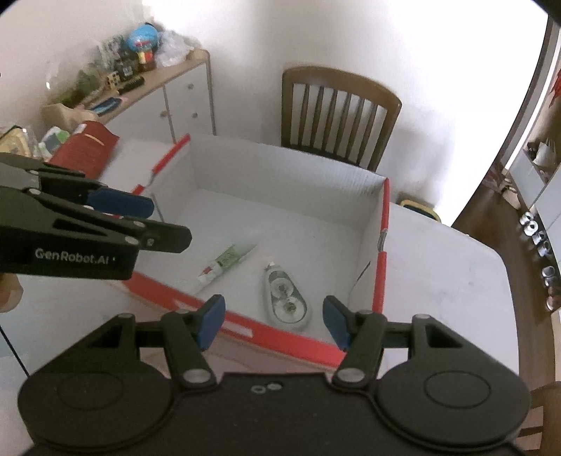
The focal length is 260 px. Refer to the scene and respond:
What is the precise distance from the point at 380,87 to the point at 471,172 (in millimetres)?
567

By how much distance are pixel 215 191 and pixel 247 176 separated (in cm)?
7.3

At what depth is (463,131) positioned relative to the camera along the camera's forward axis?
0.767m

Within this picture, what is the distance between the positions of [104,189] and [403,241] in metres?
0.384

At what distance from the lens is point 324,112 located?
0.937 metres

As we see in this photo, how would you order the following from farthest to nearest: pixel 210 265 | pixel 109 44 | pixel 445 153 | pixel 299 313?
1. pixel 445 153
2. pixel 109 44
3. pixel 210 265
4. pixel 299 313

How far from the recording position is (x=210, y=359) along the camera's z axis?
259 mm

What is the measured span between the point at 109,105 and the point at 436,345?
86.3 centimetres

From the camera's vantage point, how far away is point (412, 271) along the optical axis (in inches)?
13.16

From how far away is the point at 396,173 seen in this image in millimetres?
1053

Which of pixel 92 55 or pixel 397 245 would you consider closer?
pixel 397 245

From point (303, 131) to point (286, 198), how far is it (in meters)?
0.767

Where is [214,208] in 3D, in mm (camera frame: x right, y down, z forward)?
(-91, -48, 387)

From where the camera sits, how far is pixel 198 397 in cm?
4.9

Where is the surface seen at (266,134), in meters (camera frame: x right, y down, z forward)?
(-0.037, -0.480, 1.124)

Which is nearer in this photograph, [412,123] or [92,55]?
[92,55]

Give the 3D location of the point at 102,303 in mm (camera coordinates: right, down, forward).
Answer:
(-228, 85, 285)

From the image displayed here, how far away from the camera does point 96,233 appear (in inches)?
3.53

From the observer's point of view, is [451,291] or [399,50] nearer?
[451,291]

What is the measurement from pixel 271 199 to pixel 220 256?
119mm

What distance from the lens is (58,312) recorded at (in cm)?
26.7

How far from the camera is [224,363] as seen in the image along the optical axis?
0.257 m

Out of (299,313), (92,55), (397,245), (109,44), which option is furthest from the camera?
(109,44)
